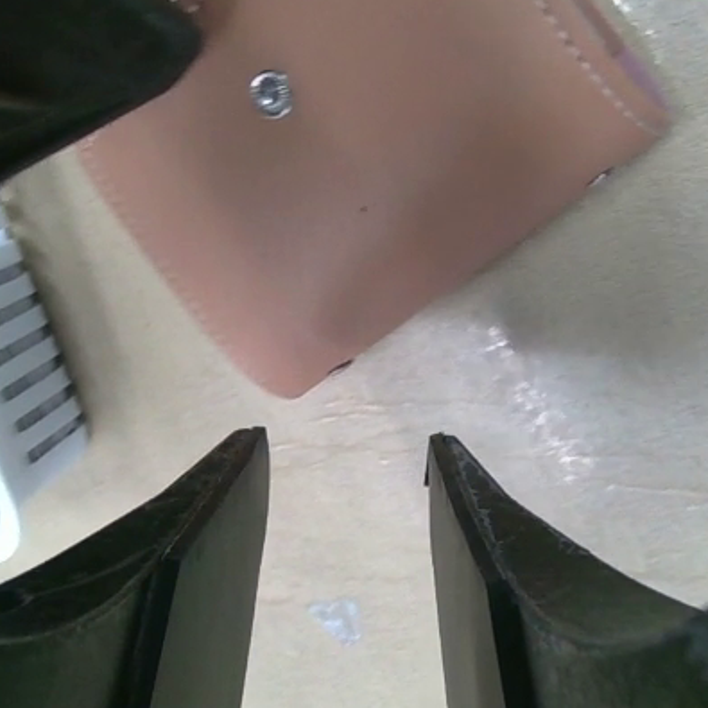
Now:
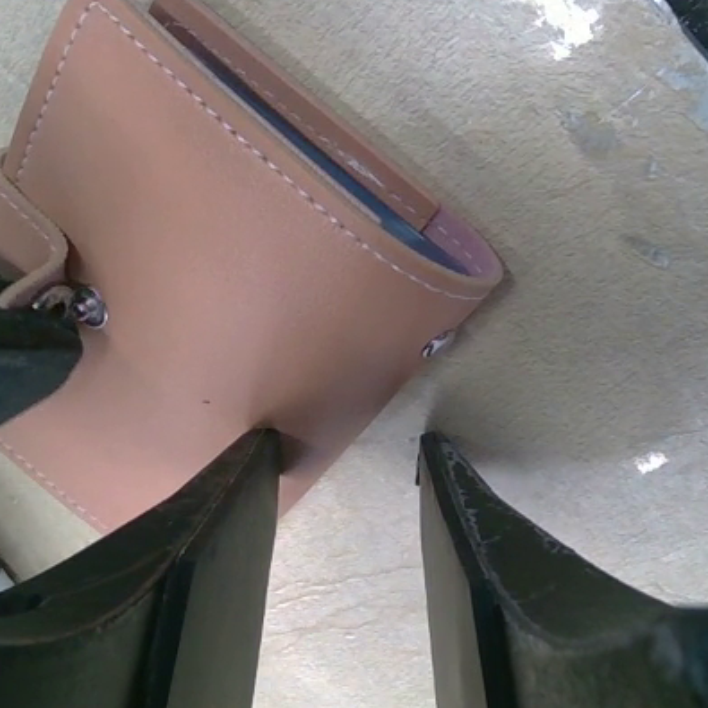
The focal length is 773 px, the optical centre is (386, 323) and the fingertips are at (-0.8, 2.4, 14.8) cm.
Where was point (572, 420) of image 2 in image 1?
[674, 284]
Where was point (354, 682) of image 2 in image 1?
[371, 507]
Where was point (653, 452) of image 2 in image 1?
out of view
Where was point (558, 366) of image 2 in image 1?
[680, 229]
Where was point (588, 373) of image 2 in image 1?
[706, 242]
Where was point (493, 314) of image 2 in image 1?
[637, 168]
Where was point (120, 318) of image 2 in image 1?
[301, 109]
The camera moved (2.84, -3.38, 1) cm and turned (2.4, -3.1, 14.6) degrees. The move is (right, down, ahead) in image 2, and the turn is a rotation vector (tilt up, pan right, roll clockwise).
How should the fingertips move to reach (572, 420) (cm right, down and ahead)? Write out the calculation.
In image 1: (674, 284)
Lens distortion: small
With the camera's turn undone = (674, 284) rotated by (-2.4, 3.1, -14.6) degrees = (706, 238)
Parallax in y = 238 − 420 = -182 px
Pixels from centre = 238 − 323 = -85 px
Depth = (focal length × move down − pixels from centre × move ahead) ÷ parallax = (773 × (-3.38) − (-85) × 1) ÷ (-182) = (-2612.74 − (-85)) ÷ (-182) = -2527.74 ÷ (-182) = 13.9 cm
Right of the camera = (x − centre x) × depth ÷ focal length = (572 − 386) × 13.9 ÷ 773 = 3.3 cm
Down from the camera = (y − centre y) × depth ÷ focal length = (420 − 323) × 13.9 ÷ 773 = 1.7 cm
Offset = (right, down, depth) − fingertips = (3.3, 1.7, 13.9) − (-0.8, 2.4, 14.8) = (4.1, -0.7, -0.9) cm
Would closing now pinch that exact spot? maybe
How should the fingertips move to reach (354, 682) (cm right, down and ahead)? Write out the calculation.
In image 1: (371, 507)
Lens distortion: small
With the camera's turn undone = (371, 507) rotated by (-2.4, 3.1, -14.6) degrees = (464, 534)
Parallax in y = 534 − 682 = -148 px
Pixels from centre = 534 − 323 = 211 px
Depth = (focal length × move down − pixels from centre × move ahead) ÷ parallax = (773 × (-3.38) − 211 × 1) ÷ (-148) = (-2612.74 − 211) ÷ (-148) = -2823.74 ÷ (-148) = 19.1 cm
Right of the camera = (x − centre x) × depth ÷ focal length = (354 − 386) × 19.1 ÷ 773 = -0.8 cm
Down from the camera = (y − centre y) × depth ÷ focal length = (682 − 323) × 19.1 ÷ 773 = 8.9 cm
Offset = (right, down, depth) − fingertips = (-0.8, 8.9, 19.1) − (-0.8, 2.4, 14.8) = (0.0, 6.5, 4.3) cm
Would closing now pinch that exact spot? no
